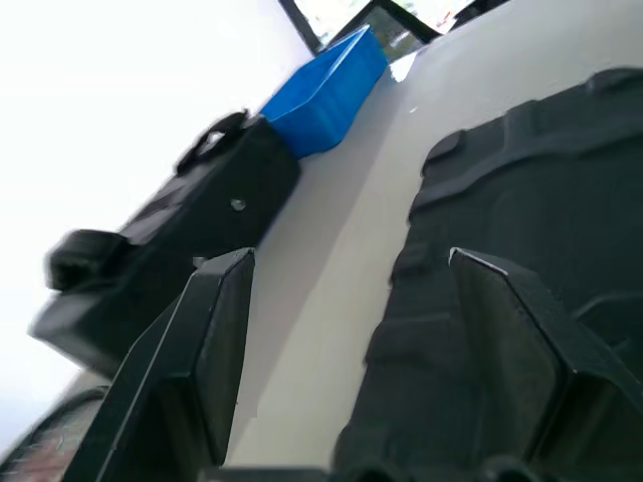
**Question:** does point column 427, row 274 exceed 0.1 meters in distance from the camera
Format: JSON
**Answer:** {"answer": true}

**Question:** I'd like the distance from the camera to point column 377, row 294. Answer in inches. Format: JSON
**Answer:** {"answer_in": 11.6}

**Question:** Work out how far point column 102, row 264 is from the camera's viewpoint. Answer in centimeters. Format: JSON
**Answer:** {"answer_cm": 38.0}

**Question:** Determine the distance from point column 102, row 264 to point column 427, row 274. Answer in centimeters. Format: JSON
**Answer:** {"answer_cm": 30.6}

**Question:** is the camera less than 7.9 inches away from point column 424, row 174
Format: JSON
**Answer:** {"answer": false}

